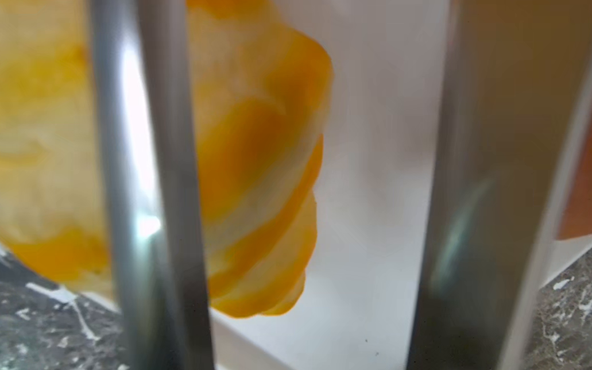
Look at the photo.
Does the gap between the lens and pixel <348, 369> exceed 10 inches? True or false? False.
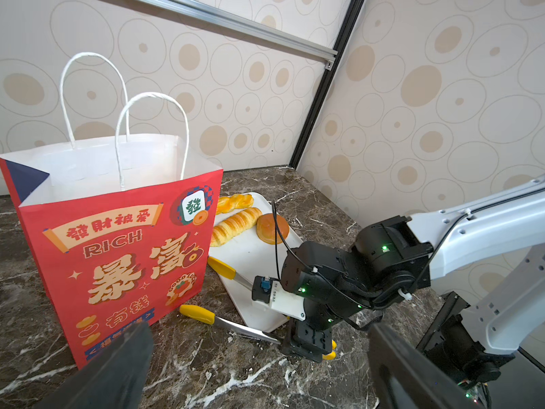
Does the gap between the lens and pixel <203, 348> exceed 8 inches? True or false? True.
